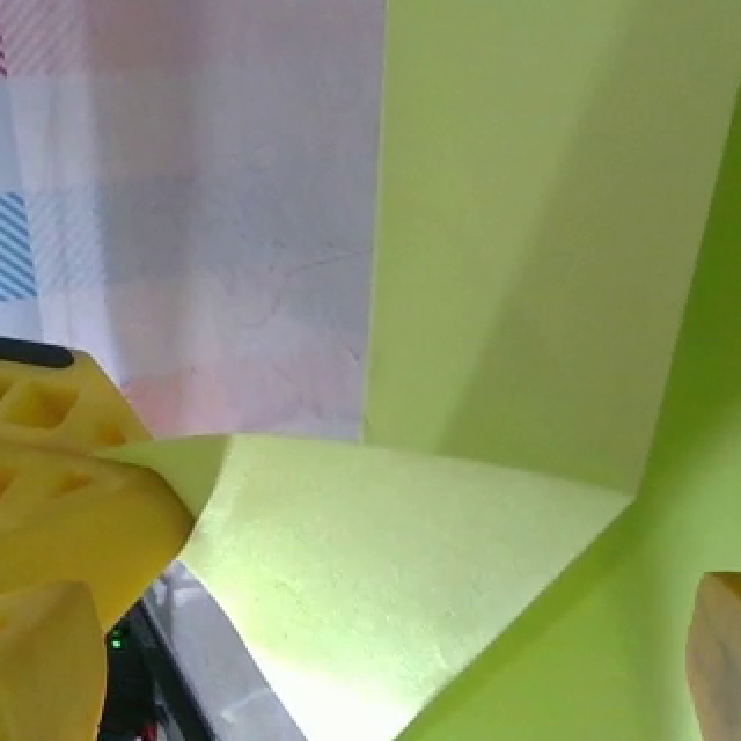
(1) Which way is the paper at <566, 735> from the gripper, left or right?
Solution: Right
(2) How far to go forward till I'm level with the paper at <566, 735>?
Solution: About 3.9 cm
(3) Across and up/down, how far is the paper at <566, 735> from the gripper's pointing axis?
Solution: Right: 3.1 cm; down: 6.7 cm
